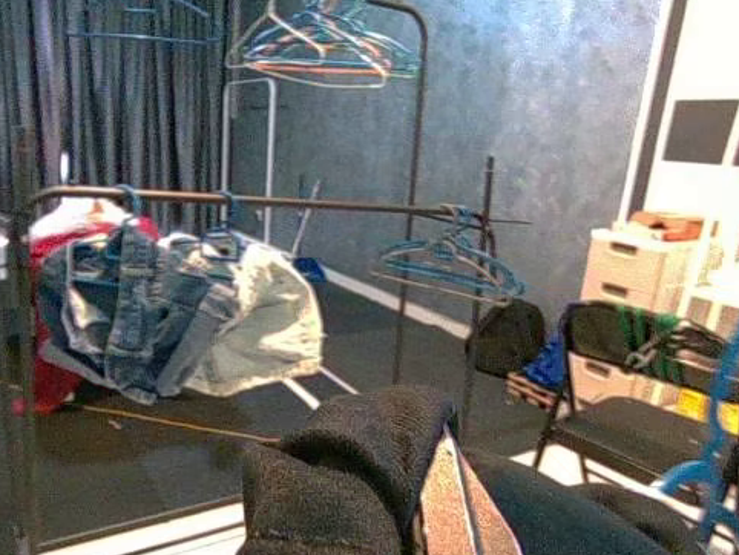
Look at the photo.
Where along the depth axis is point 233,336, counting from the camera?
It's about 109.4 cm away.
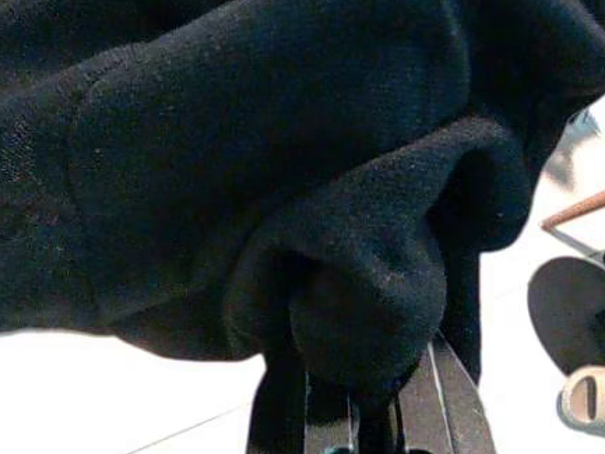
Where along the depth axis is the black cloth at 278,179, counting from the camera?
It's about 7.7 cm away.
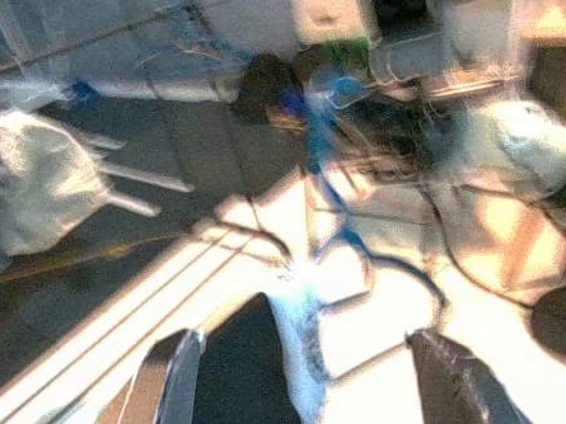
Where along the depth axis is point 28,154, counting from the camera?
It's about 98.0 cm away.
